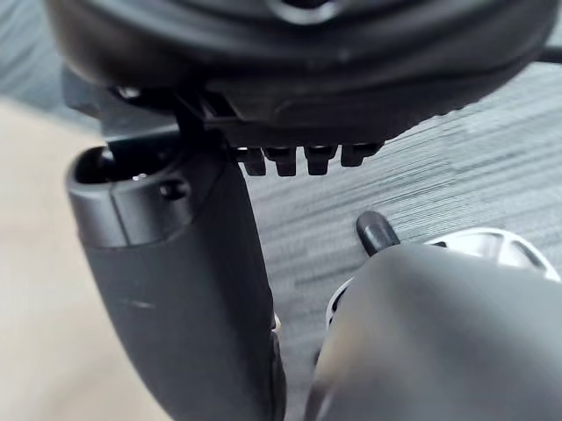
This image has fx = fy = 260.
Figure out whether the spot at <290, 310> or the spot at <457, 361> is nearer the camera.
Of the spot at <457, 361> and the spot at <290, 310>, the camera is closer to the spot at <457, 361>.
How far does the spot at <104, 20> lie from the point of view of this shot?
From where the picture was taken, the spot at <104, 20> is about 3.7 centimetres away.
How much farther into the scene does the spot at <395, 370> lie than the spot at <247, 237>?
The difference in camera distance, the spot at <395, 370> minus the spot at <247, 237>, is 4.4 centimetres.
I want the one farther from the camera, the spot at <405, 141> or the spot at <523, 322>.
Of the spot at <405, 141> and the spot at <523, 322>, the more remote from the camera is the spot at <405, 141>.
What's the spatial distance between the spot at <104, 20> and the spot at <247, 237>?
Straight-line distance, the spot at <104, 20> to the spot at <247, 237>: 4.7 centimetres.
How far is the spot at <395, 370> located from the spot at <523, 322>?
Measured in 3D, the distance from the spot at <395, 370> to the spot at <523, 322> is 5.1 centimetres.
